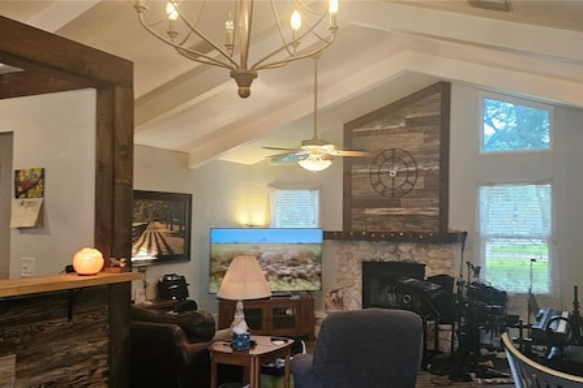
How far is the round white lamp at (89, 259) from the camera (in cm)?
316.2
